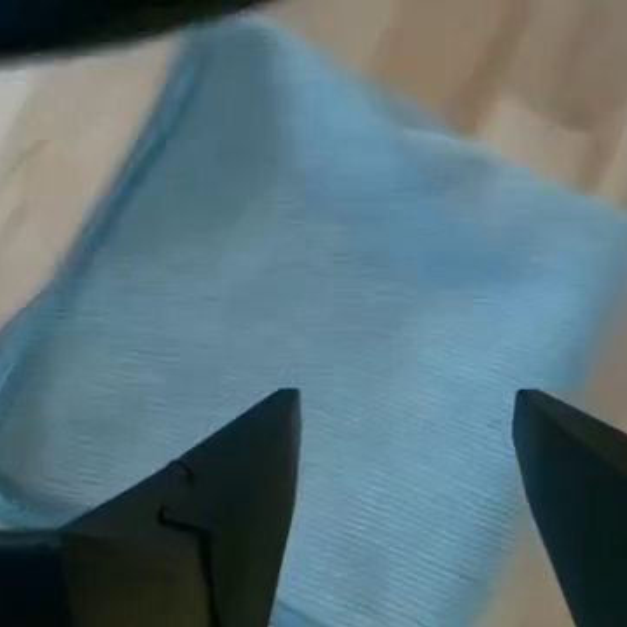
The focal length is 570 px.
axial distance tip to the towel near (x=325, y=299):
7 cm
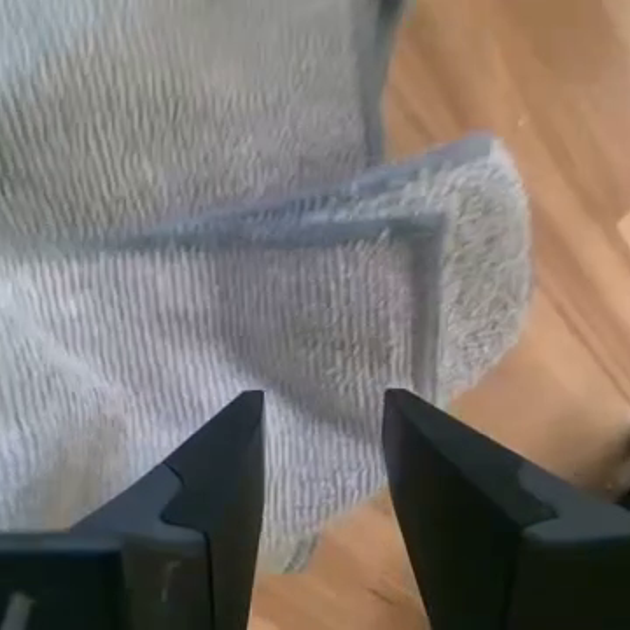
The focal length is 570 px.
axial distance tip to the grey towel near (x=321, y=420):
3 cm
